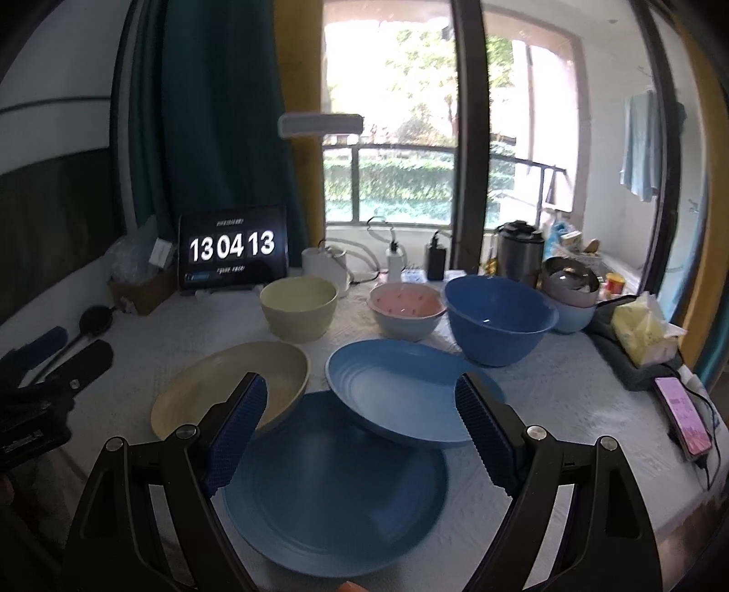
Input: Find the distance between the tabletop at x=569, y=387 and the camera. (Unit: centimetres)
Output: Looks like 28.6 cm.
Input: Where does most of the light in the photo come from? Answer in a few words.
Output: Daylight through the window
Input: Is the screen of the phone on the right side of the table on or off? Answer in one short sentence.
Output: The phone's screen is on.
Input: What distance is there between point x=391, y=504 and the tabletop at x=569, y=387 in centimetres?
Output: Around 27.8 cm.
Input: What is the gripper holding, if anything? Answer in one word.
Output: Nothing
